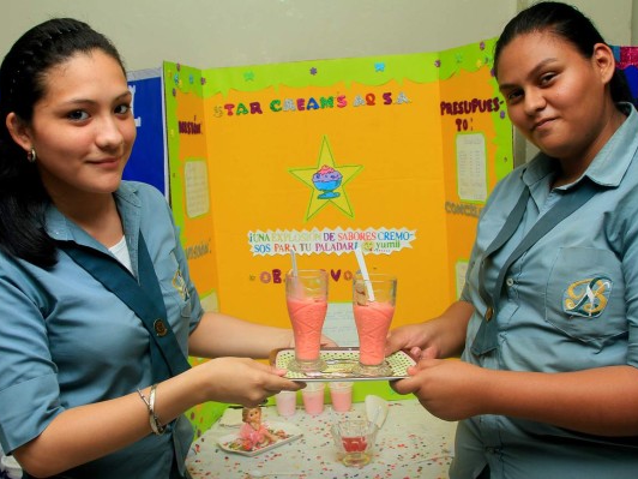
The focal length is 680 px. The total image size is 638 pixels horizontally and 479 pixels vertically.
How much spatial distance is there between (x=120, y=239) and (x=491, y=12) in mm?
1718

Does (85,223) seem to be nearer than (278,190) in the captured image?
Yes

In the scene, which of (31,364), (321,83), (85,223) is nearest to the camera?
(31,364)

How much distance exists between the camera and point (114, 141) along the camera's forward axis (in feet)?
4.68

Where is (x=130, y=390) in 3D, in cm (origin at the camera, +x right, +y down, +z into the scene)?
(-41, 33, 147)

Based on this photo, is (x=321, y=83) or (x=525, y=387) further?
(x=321, y=83)

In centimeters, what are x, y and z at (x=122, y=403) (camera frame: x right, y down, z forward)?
(-38, 32, 134)

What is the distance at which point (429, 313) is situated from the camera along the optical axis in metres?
2.62

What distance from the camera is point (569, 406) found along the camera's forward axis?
132 cm

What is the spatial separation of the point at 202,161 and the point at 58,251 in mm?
1227

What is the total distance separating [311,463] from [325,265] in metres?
0.77

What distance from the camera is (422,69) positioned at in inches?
98.1

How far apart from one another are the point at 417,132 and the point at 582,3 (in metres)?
0.70

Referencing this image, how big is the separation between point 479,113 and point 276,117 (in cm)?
76

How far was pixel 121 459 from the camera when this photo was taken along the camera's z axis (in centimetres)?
148

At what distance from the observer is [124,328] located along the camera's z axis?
1.41 metres

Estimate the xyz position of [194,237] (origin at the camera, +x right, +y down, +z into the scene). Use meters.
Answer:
(-0.45, -0.01, 2.48)

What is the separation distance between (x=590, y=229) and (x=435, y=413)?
497mm

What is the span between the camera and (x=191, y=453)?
7.64 ft

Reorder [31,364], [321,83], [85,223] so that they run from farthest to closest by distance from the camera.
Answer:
1. [321,83]
2. [85,223]
3. [31,364]

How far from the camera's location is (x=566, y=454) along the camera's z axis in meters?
1.42

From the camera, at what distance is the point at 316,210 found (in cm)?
262

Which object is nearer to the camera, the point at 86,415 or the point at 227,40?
the point at 86,415
